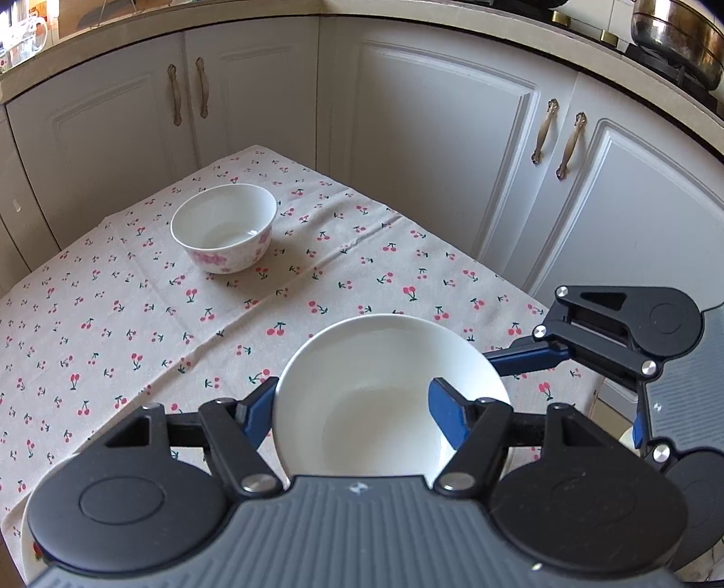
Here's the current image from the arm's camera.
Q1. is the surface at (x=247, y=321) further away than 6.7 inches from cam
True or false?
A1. True.

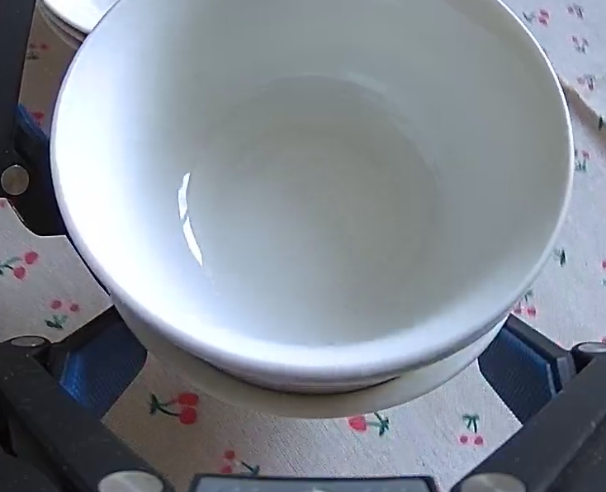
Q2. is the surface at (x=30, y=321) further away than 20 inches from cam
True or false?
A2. False.

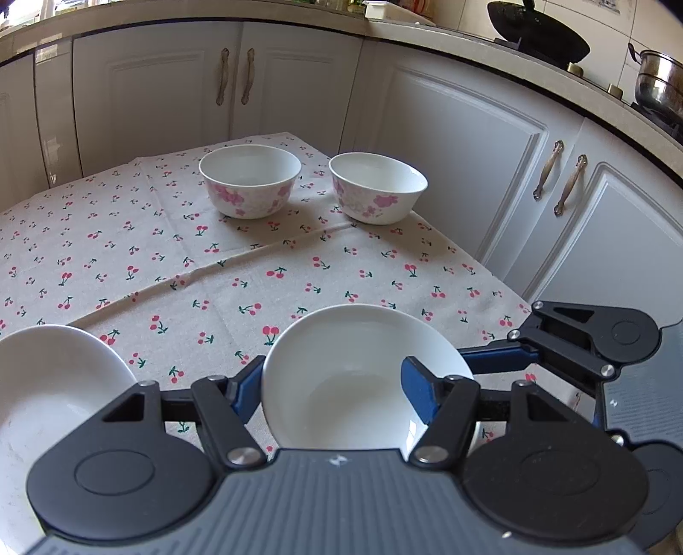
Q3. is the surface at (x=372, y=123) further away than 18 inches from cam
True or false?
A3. True.

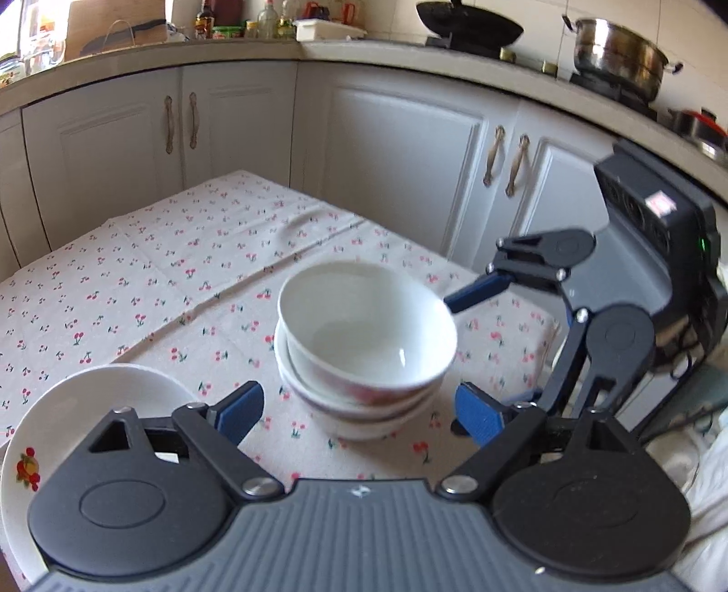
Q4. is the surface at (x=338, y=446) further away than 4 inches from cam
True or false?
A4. True.

